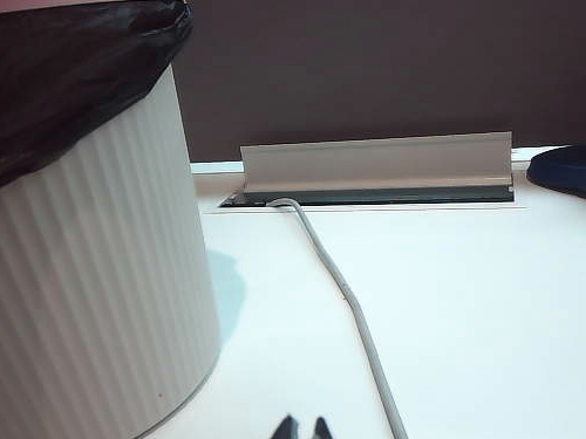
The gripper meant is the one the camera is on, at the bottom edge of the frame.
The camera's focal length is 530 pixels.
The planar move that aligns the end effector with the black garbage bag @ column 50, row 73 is 13.0 centimeters to the left and 1.3 centimeters up.
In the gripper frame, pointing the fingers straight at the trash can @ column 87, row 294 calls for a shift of 13.7 centimeters to the left and 10.2 centimeters down.
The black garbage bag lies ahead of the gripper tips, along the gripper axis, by 17.6 centimeters.
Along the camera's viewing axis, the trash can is 28.9 centimeters out.
